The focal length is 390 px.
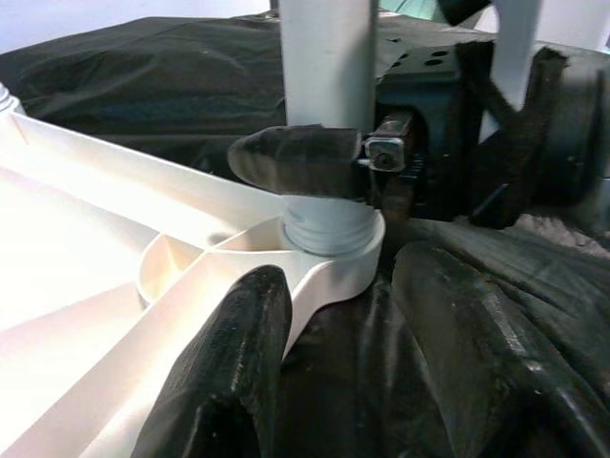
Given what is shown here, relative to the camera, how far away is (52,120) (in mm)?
314

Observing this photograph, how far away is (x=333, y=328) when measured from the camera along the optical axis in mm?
180

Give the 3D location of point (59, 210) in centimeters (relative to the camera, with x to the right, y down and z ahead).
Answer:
(-14.6, -1.0, 22.4)

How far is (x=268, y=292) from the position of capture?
3.18 inches

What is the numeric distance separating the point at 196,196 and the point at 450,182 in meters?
0.15

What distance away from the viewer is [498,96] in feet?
0.35

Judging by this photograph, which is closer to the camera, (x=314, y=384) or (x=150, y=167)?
(x=314, y=384)

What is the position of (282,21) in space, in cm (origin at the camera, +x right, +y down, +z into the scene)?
(-0.9, -7.1, 13.2)

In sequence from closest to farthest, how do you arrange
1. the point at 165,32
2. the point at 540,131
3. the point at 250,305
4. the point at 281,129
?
the point at 250,305
the point at 540,131
the point at 281,129
the point at 165,32

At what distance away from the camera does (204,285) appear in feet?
0.55

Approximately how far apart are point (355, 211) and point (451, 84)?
0.07 m

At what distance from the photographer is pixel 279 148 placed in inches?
5.12

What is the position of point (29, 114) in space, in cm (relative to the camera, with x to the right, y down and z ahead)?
(-23.4, -9.5, 32.1)

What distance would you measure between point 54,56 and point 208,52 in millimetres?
158

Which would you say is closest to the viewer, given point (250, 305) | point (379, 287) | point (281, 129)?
point (250, 305)

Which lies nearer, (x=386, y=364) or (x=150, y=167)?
(x=386, y=364)

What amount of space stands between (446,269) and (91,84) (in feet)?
1.27

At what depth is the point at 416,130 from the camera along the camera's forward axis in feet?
0.39

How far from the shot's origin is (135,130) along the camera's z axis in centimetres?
30.1

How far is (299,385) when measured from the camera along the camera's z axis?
0.16m

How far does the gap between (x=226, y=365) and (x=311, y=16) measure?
0.364 feet

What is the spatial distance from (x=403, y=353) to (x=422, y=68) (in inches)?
4.56

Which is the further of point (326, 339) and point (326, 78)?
point (326, 339)
